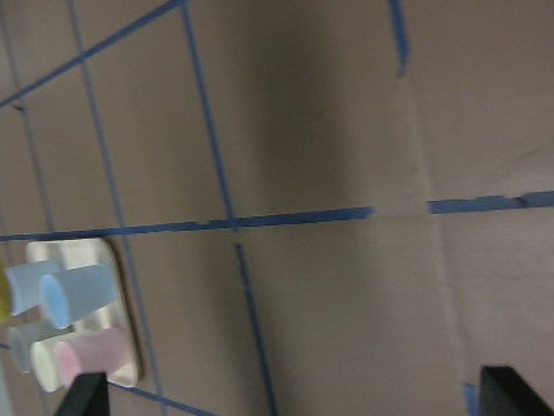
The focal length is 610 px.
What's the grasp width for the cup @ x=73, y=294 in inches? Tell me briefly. 2.6 inches or so.
